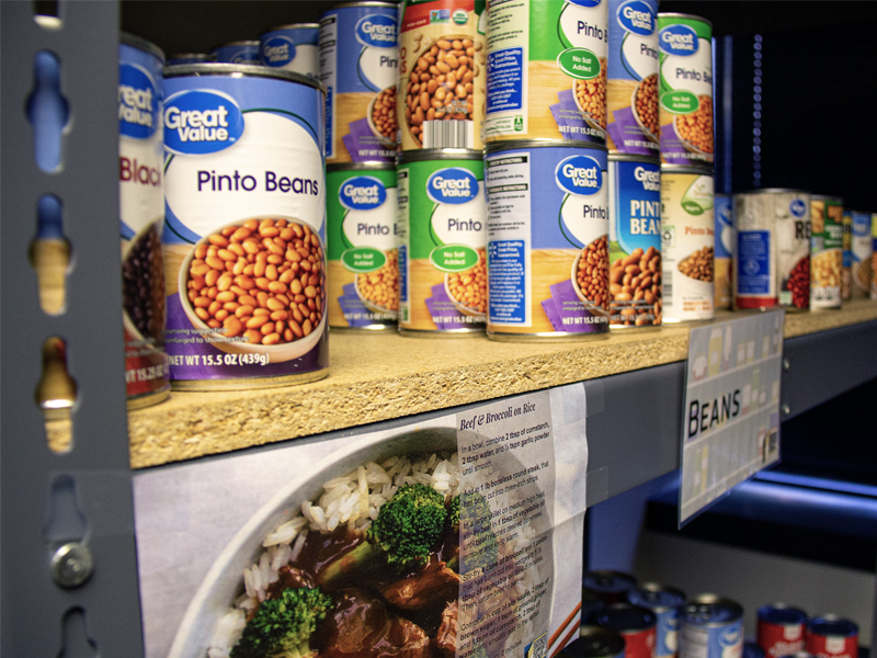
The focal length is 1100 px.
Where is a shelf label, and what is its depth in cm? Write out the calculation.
Pixel: (729, 407)
Opposite edges: (681, 525), (755, 313)
Apparent size = √((755 − 681)² + (525 − 313)²) = 225 px
True size ≈ 15.0 cm
Depth = focal length × true size ÷ apparent size = 1100 × 15.0 ÷ 225 = 73.3 cm
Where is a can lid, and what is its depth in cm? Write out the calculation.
Pixel: (240, 72)
Opposite edges: (164, 67), (322, 83)
Apparent size = √((322 − 164)² + (83 − 67)²) = 159 px
True size ≈ 6.2 cm
Depth = focal length × true size ÷ apparent size = 1100 × 6.2 ÷ 159 = 42.9 cm
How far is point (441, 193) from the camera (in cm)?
65.7
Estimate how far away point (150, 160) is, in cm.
40.0
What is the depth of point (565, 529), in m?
0.572
